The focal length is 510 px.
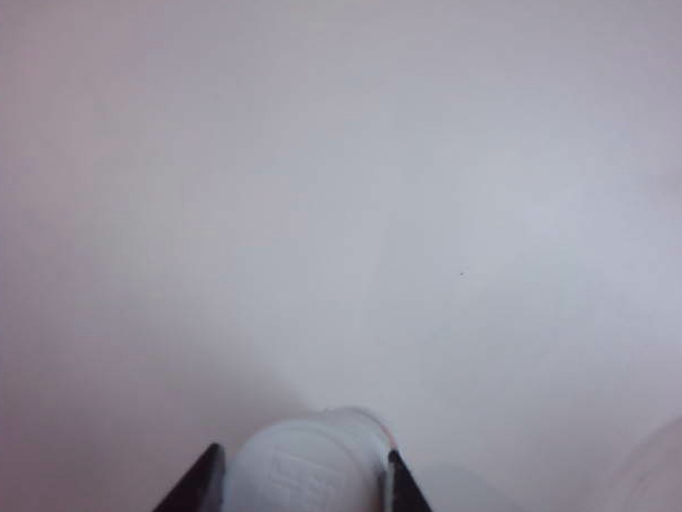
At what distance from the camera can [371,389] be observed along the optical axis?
0.194 meters

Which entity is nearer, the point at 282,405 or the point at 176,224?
the point at 282,405

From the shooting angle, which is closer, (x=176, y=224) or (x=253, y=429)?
(x=253, y=429)

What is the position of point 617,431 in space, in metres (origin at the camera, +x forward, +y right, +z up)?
(0.176, 0.096, -0.061)

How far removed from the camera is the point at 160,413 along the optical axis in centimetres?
20.7

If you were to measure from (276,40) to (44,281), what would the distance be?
0.501 feet

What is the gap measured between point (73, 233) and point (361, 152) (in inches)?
5.35

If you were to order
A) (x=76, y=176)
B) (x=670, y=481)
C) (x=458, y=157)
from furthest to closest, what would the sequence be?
(x=76, y=176) → (x=458, y=157) → (x=670, y=481)

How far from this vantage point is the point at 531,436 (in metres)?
0.181

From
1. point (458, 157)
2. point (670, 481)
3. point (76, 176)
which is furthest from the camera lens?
point (76, 176)

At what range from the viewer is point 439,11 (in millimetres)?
229

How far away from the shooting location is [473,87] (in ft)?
0.712

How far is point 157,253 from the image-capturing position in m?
0.225

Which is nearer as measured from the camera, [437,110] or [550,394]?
[550,394]

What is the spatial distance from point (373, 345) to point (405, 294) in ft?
0.078

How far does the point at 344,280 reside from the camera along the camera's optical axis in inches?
8.14

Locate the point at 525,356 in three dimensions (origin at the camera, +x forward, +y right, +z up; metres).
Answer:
(0.187, 0.068, -0.037)

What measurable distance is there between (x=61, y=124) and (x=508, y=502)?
0.841ft

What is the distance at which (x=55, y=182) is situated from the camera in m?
0.244

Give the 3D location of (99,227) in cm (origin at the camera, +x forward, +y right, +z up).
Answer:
(23.3, -10.9, 1.3)

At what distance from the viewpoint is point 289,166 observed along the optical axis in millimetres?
224

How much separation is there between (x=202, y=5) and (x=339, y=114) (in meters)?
0.096

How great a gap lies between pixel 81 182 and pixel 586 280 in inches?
8.81
